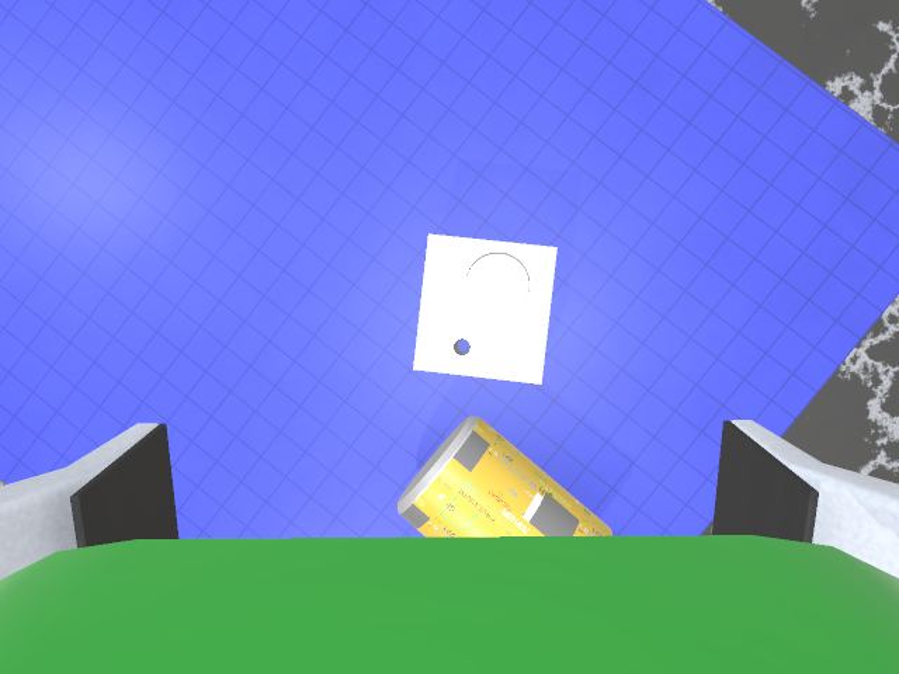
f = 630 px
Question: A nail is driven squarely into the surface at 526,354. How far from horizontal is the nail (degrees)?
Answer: 90°

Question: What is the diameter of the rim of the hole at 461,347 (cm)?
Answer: 1.0 cm

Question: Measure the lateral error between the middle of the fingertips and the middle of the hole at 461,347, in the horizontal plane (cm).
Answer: 1.8 cm

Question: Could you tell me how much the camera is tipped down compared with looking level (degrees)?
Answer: 87°

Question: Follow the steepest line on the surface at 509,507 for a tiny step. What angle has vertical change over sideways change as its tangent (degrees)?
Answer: 22°

